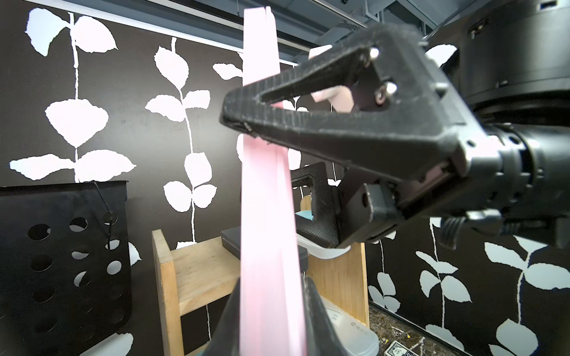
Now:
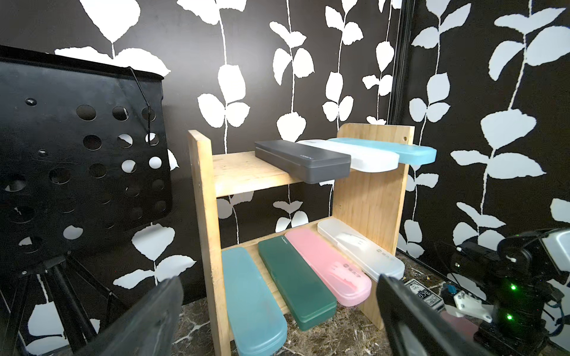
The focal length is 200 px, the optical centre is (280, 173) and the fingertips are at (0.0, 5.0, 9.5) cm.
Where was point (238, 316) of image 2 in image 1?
out of view
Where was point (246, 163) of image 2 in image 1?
[212, 259]
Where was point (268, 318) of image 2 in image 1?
out of view
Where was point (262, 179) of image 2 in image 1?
[227, 284]
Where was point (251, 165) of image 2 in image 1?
[217, 263]
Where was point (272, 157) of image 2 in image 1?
[236, 252]
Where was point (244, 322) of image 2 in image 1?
out of view
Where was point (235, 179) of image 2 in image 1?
[200, 289]
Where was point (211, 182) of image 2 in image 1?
[175, 301]
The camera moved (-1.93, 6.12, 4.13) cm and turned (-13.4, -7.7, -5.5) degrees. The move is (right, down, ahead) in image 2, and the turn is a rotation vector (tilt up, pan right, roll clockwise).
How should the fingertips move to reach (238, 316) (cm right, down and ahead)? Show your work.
In image 1: out of view, so can't triangulate
Estimated depth ≈ 30.0 cm
Right of the camera ≈ -6.3 cm
Down from the camera ≈ 20.3 cm
Offset = (right, down, depth) - fingertips = (-6.3, 20.3, 30.0) - (0.0, 5.0, 9.5) = (-6.3, 15.3, 20.5) cm
If I closed now, would that point be between the fingertips? no
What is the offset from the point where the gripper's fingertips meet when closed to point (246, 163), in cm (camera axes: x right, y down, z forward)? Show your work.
In image 1: (212, 259)
Lens distortion: small, but non-square pixels can throw off triangulation
Estimated depth ≈ 34.1 cm
Right of the camera ≈ -5.7 cm
Down from the camera ≈ -1.5 cm
Offset = (right, down, depth) - fingertips = (-5.7, -1.5, 34.1) - (0.0, 5.0, 9.5) = (-5.7, -6.5, 24.6) cm
If I closed now, would that point be between the fingertips? no
